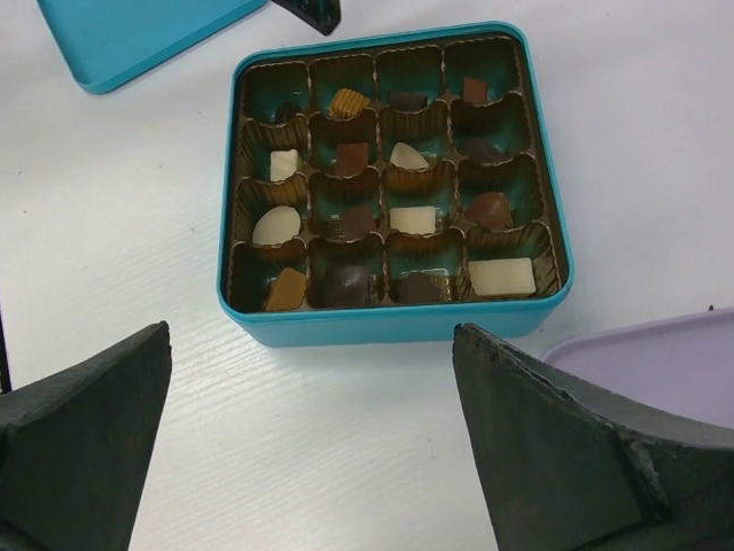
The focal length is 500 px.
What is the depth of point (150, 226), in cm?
35.6
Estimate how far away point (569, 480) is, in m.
0.082
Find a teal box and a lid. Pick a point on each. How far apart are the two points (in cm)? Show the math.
Teal box: pixel (288, 80), depth ≈ 33.2 cm
Lid: pixel (119, 35), depth ≈ 43.2 cm
Gap in the image plane ≈ 17.3 cm
Depth gap = 43.2 − 33.2 = 10.0 cm
Straight-line distance = √(gap in the image plane² + depth gap²) = √(17.3² + 10.0²) = 20.0 cm
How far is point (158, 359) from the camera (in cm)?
13.6
